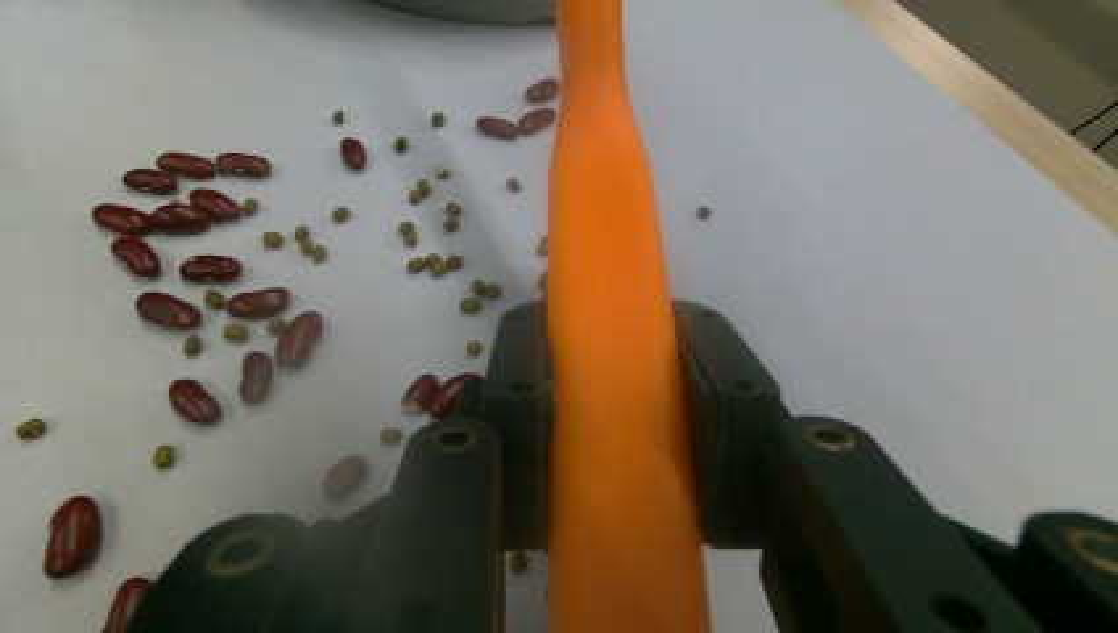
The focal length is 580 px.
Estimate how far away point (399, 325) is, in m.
0.164
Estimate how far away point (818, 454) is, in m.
0.065
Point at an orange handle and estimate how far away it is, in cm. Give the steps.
Pixel: (613, 328)
Endpoints: (546, 319), (673, 315)
Apparent span = sqrt((673 - 546)^2 + (319 - 315)^2) = 127 px
Real span ≈ 2.0 cm
Depth = focal length * real span / apparent span = 580 * 2.0 / 127 = 9.1 cm
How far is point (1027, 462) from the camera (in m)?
0.175
